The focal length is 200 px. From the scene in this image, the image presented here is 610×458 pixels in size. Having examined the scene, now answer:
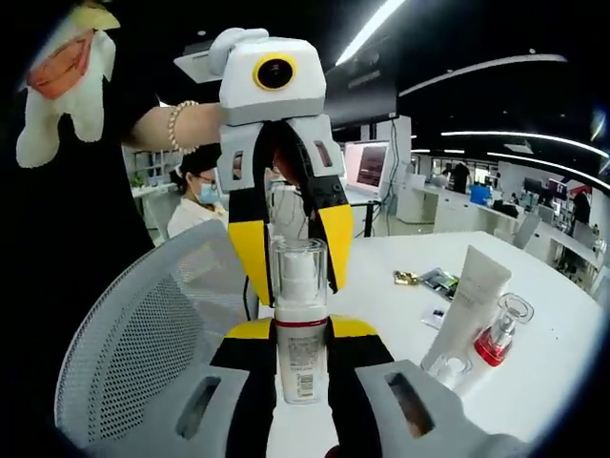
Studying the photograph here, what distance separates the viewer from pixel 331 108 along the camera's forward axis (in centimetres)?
85.7

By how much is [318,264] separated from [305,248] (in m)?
0.01

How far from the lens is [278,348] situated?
9.6 cm

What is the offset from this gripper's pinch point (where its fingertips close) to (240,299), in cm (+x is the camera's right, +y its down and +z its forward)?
(-12.2, 7.0, 21.3)

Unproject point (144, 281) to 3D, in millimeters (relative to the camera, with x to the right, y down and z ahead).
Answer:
(-176, 58, 170)

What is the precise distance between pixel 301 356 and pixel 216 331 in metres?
0.21

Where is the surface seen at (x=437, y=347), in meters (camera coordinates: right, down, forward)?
(0.149, 0.130, 0.157)

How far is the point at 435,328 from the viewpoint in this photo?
10.55 inches

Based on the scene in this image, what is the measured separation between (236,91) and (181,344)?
26.1cm

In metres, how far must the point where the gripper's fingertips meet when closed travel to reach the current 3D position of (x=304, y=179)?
0.09

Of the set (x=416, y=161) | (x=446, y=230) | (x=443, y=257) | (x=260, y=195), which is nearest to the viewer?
(x=260, y=195)

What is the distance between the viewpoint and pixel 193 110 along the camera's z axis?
0.19 meters

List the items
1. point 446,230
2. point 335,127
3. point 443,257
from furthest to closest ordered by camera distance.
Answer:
point 446,230 > point 335,127 > point 443,257

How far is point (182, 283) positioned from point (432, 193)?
3.51 metres

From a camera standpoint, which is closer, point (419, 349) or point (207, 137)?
point (207, 137)

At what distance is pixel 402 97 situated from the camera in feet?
10.24

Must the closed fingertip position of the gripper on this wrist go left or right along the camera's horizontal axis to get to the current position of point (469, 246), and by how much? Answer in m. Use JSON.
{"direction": "right", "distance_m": 0.148}

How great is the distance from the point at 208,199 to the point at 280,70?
2.436 feet

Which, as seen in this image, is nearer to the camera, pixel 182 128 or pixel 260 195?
pixel 260 195

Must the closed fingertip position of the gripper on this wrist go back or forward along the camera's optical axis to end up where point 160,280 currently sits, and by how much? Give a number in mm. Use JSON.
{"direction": "forward", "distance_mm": 70}

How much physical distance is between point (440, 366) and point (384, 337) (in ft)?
0.60

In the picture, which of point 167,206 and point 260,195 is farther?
point 167,206

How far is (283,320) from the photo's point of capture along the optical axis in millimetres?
96

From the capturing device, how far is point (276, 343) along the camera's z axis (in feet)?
0.32

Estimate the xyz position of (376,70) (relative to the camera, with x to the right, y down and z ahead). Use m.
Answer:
(0.274, -0.583, 0.527)

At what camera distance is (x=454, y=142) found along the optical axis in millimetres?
3758

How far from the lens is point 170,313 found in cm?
18.9
